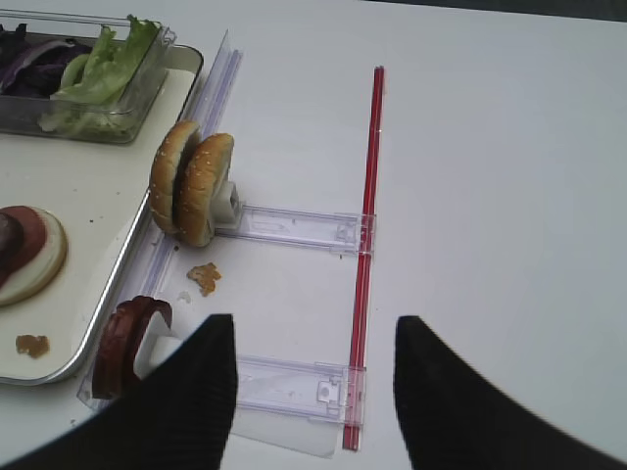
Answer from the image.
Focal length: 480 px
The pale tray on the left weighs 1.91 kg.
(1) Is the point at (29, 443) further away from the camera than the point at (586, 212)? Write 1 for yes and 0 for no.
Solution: 0
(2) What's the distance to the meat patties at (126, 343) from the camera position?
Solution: 11.2 inches
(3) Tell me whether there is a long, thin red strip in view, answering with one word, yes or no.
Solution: Yes
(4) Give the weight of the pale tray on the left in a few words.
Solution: 1.91 kg
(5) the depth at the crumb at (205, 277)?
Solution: 14.8 inches
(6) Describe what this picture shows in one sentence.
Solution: A white surface holds burger-like food pieces, a pale tray, a clear container of leafy greens and a frame-like arrangement of clear tubes with a thin red strip, with two dark gripper fingers at the bottom.
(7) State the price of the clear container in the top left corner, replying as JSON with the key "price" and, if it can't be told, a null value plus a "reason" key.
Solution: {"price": null, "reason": "The price can't be told from the photo."}
